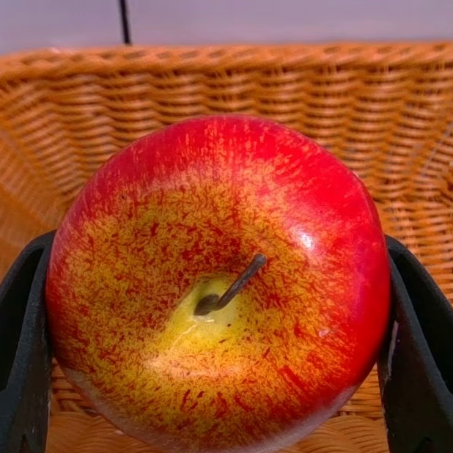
* **grip width for the apple:** 66 mm
* **viewer distance to the apple:** 85 mm
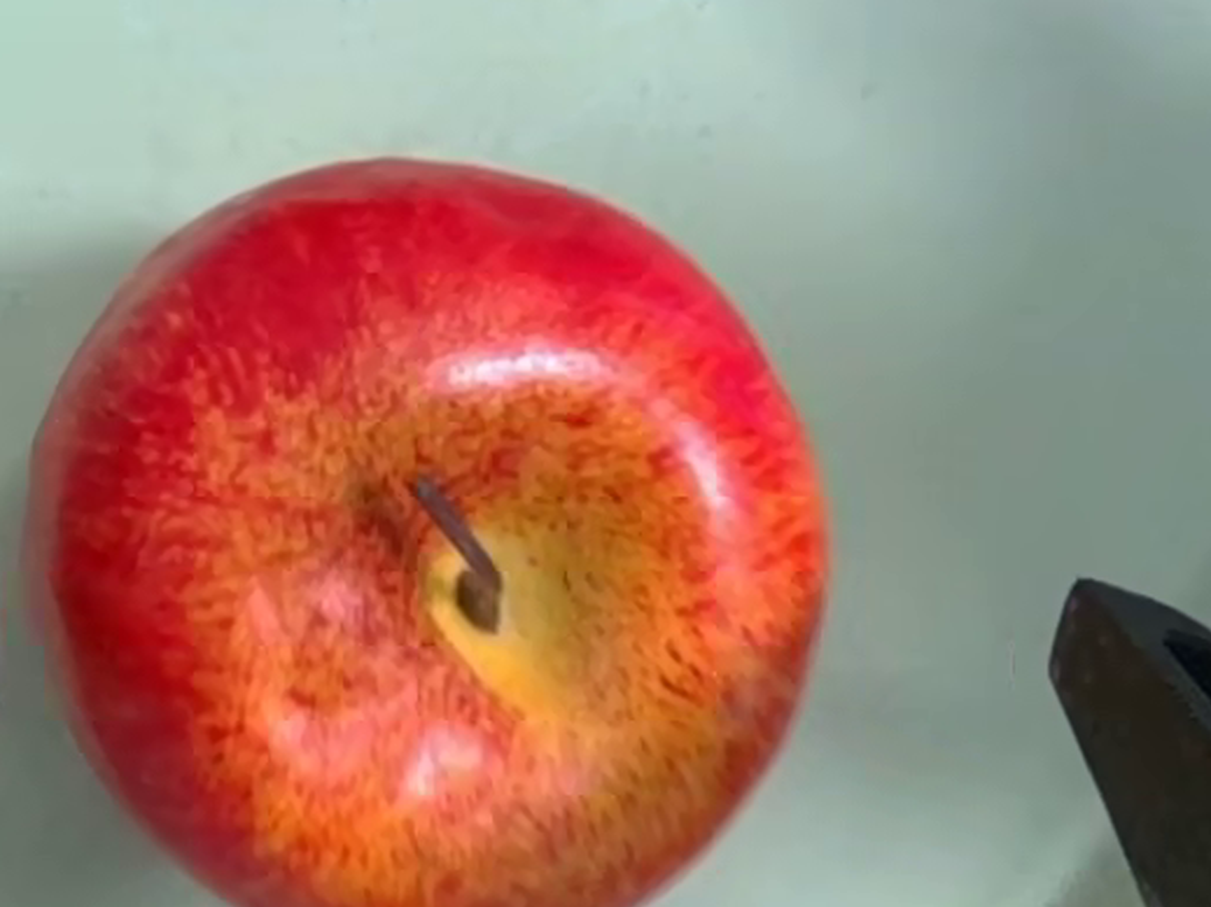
* **grip width for the red apple:** 71 mm
* **viewer distance to the red apple:** 125 mm
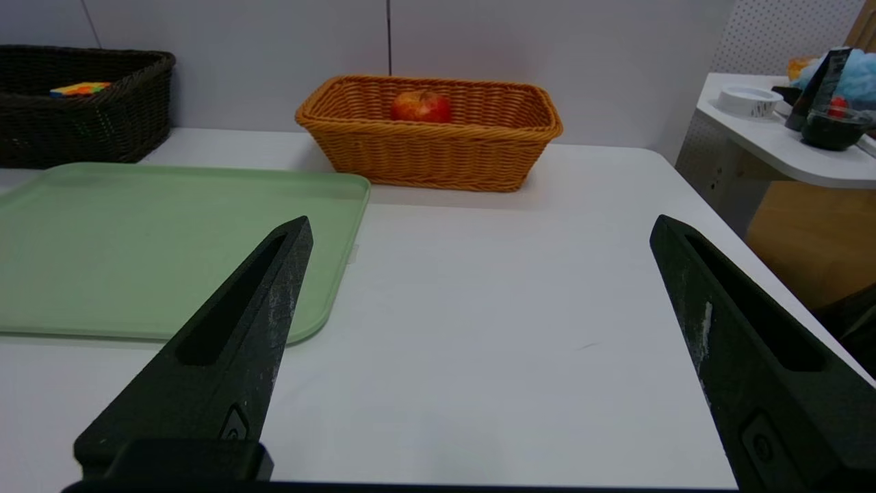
* **viewer distance to the basket at (x=475, y=153):** 481 mm
